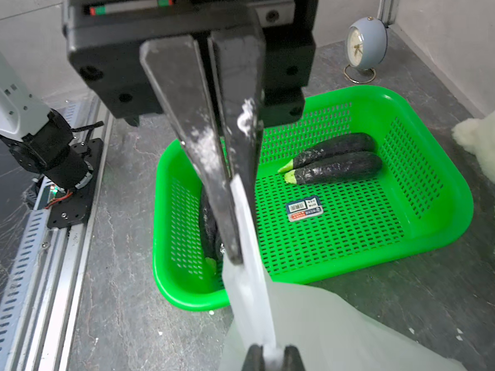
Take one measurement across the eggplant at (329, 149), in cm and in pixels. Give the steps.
Real span ≈ 13.2 cm
Edges: (292, 159), (372, 139)
Span in pixels = √((372 - 292)² + (159 - 139)²) = 82 px
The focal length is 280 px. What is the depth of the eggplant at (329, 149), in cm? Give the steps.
Depth = focal length · real span / span in pixels = 280 · 13.2 / 82 = 45.1 cm
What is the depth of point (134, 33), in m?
0.102
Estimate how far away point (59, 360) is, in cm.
36.9
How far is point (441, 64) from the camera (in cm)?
59.3
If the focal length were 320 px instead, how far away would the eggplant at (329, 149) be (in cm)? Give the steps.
Depth = focal length · real span / span in pixels = 320 · 13.2 / 82 = 51.5 cm
